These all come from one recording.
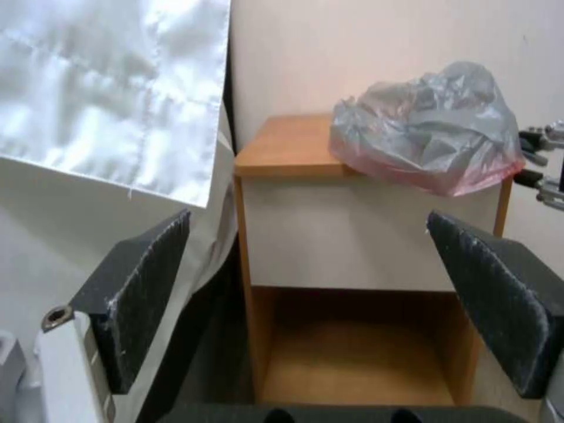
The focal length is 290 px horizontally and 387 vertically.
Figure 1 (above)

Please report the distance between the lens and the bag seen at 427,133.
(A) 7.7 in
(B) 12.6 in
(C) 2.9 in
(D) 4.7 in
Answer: (B)
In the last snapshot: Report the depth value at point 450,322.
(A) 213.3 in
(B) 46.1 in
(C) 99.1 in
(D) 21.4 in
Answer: (D)
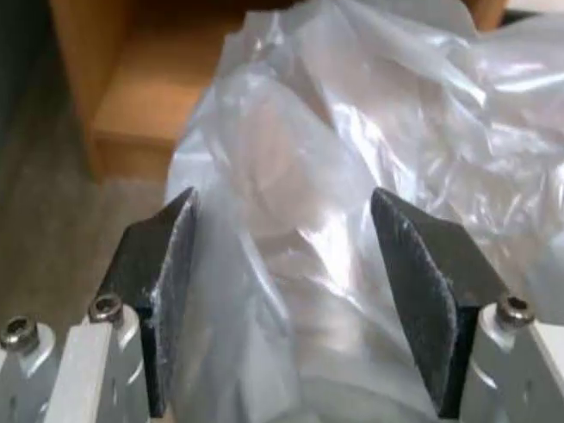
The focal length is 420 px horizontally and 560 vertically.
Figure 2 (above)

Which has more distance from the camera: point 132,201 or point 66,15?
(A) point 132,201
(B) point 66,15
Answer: (A)
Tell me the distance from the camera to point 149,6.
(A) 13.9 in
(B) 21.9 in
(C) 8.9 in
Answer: (B)
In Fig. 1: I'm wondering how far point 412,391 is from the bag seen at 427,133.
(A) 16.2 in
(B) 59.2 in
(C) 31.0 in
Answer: (A)
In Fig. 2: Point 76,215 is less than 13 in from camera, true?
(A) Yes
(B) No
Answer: (B)
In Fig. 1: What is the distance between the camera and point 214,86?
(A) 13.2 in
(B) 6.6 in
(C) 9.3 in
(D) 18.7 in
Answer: (B)
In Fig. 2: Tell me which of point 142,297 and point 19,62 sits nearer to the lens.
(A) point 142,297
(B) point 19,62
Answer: (A)
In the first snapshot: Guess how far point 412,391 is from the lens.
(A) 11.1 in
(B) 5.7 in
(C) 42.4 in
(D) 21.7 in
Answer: (D)
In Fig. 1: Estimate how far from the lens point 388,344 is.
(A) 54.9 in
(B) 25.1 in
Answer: (B)
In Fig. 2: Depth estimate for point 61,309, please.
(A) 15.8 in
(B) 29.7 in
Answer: (A)
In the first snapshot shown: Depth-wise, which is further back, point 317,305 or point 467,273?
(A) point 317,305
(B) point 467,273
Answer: (A)
